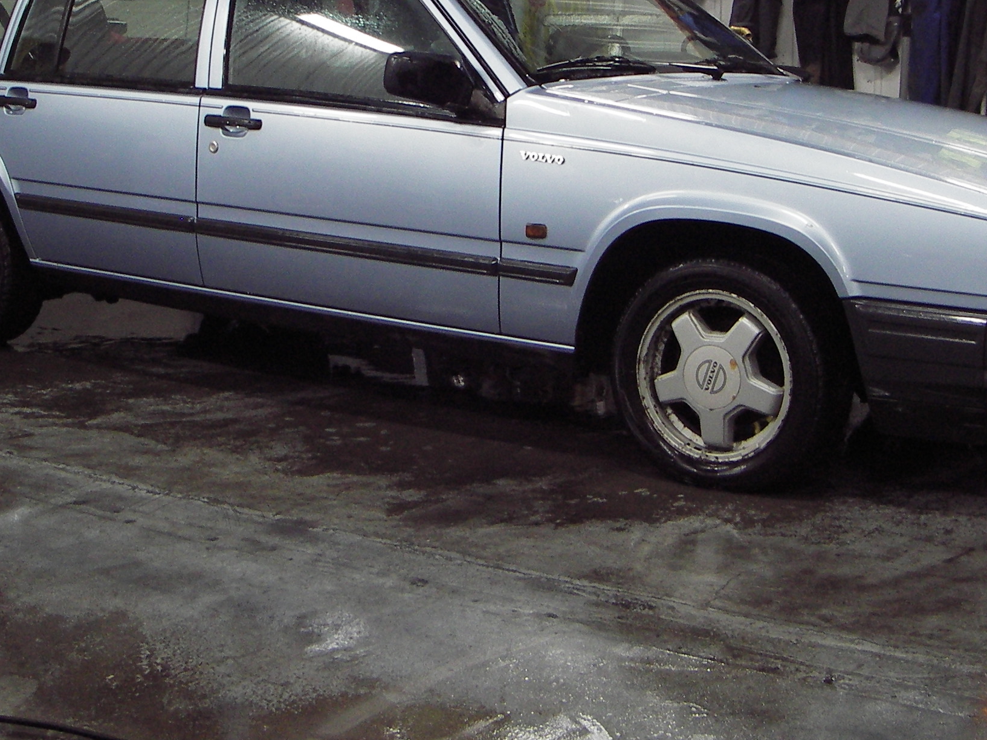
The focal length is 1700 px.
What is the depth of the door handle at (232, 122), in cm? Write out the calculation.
Endpoints: (203, 119), (262, 126)
Real size ≈ 16.1 cm
Apparent size = sqrt((262 - 203)^2 + (126 - 119)^2) = 59 px
Depth = focal length * real size / apparent size = 1700 * 16.1 / 59 = 463.9 cm
